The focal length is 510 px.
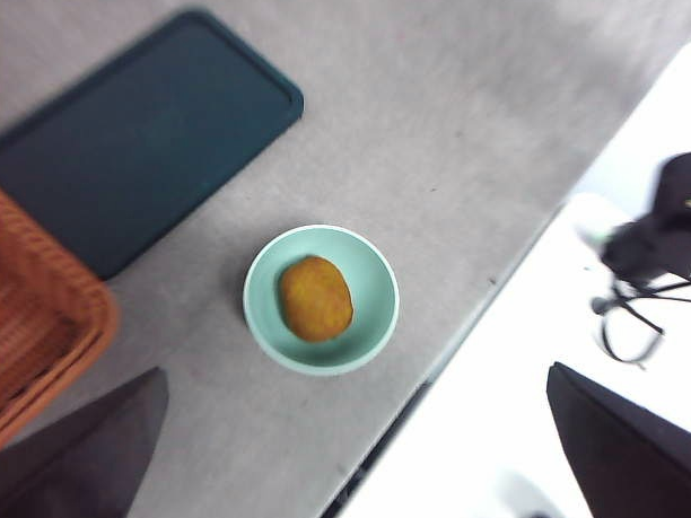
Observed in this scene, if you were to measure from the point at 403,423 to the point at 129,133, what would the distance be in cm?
35.6

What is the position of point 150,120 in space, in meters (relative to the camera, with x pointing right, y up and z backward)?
(-0.181, 0.130, -0.484)

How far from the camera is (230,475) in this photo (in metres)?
0.393

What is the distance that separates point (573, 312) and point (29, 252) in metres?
0.456

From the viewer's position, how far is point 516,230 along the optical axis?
20.06 inches

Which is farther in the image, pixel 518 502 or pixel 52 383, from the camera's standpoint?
pixel 518 502

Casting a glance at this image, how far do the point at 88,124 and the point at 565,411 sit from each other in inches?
19.03

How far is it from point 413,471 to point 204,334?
0.668 ft

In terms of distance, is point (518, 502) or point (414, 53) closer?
point (518, 502)

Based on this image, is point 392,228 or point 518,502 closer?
point 518,502

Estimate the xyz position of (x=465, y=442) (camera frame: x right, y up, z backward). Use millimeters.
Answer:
(101, -155, -430)

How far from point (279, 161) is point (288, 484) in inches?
11.23

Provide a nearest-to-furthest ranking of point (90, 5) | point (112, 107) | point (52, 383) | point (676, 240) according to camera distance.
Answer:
point (52, 383), point (676, 240), point (112, 107), point (90, 5)

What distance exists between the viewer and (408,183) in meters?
0.510

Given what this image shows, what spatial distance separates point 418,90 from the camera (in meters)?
0.551

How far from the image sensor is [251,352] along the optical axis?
1.407ft

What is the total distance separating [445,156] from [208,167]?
237mm

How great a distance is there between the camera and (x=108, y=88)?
1.603 ft

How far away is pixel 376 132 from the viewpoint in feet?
1.721

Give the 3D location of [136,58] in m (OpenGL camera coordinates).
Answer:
(-0.203, 0.195, -0.505)

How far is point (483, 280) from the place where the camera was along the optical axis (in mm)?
485

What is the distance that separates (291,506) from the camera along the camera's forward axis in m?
0.392

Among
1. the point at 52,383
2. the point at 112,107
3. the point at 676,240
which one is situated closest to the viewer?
the point at 52,383
